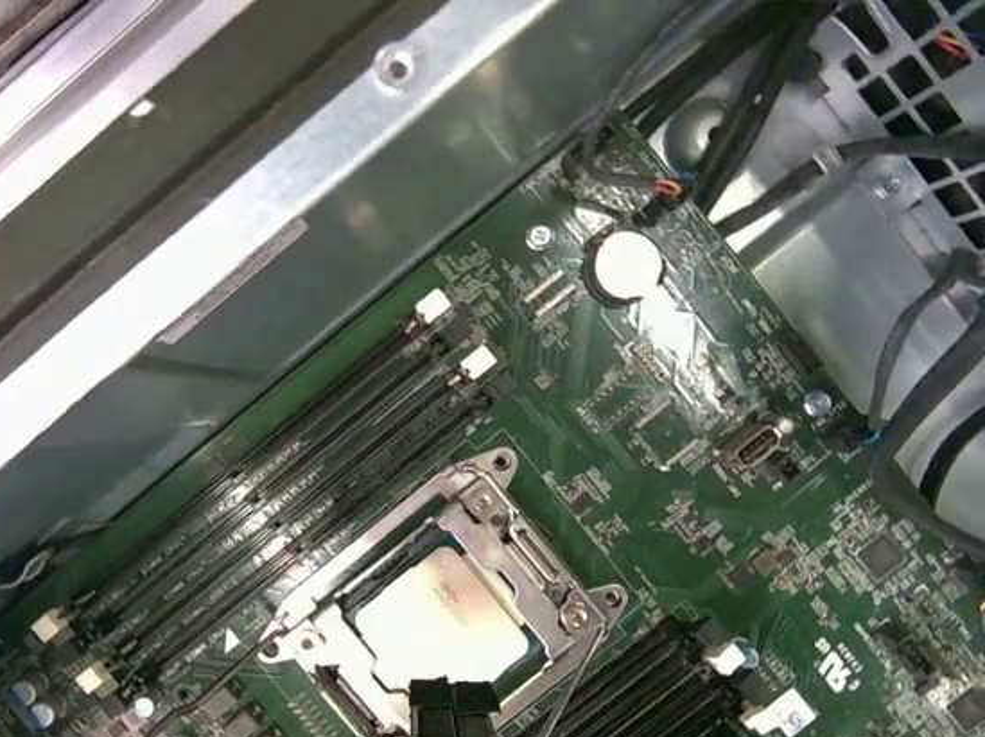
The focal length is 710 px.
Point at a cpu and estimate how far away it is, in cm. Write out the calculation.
Position in the image: (438, 621)
Edges: (382, 683), (490, 591)
Size in the image = sqrt((490 - 382)**2 + (683 - 591)**2) = 142 px
True size ~ 4.5 cm
Depth = focal length * true size / size in the image = 710 * 4.5 / 142 = 22.5 cm
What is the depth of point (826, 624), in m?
0.229
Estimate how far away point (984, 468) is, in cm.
23.9
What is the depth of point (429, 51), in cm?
7.2
